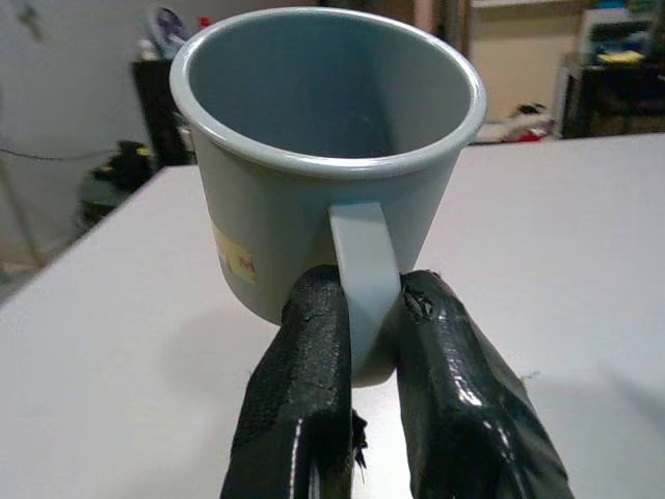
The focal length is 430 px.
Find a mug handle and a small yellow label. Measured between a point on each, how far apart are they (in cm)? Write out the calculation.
Mug handle: at (364, 244), depth: about 8.6 cm
Small yellow label: at (234, 255), depth: about 12.4 cm
Gap in the image plane: about 3.6 cm
Depth gap = 12.4 - 8.6 = 3.8 cm
Distance = sqrt(gap in the image plane^2 + depth gap^2) = sqrt(3.6^2 + 3.8^2) = 5.2 cm
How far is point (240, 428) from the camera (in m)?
0.061
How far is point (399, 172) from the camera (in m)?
0.088
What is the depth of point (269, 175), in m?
0.088
